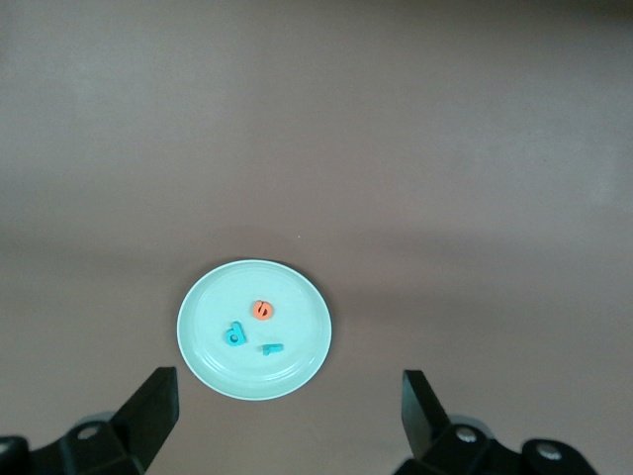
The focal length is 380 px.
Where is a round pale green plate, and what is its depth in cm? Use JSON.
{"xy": [221, 301], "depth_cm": 50.2}
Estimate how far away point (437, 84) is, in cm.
45.9
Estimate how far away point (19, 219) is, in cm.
47.2
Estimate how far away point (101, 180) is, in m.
0.47
